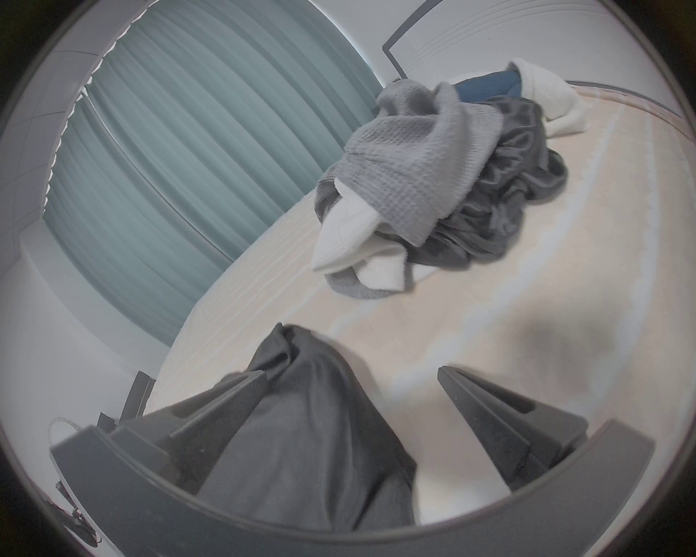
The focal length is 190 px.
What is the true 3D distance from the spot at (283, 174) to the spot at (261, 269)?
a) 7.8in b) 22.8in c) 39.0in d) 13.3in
c) 39.0in
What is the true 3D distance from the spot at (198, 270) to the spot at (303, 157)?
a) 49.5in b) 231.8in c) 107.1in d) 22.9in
a) 49.5in
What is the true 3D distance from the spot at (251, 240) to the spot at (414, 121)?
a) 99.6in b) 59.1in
b) 59.1in
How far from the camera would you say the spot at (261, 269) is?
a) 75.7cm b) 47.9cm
b) 47.9cm
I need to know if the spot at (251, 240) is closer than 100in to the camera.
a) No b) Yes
b) Yes
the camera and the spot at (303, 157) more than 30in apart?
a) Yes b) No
a) Yes
